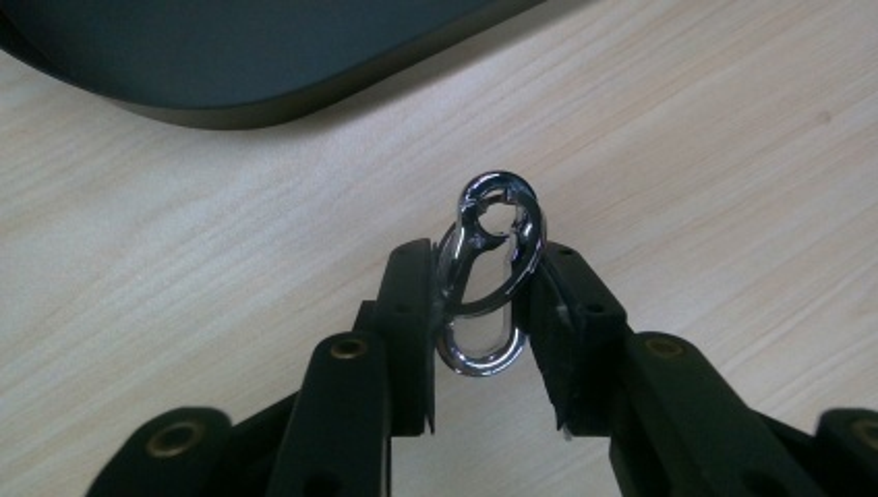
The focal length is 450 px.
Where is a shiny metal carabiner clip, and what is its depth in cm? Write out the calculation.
Position in the image: (498, 187)
Endpoints: (440, 264), (525, 281)
Apparent size = sqrt((525 - 440)**2 + (281 - 264)**2) = 87 px
Real size ~ 1.9 cm
Depth = focal length * real size / apparent size = 450 * 1.9 / 87 = 9.8 cm
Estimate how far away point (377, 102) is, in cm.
15.7
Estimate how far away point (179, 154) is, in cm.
14.9
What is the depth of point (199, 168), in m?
0.150
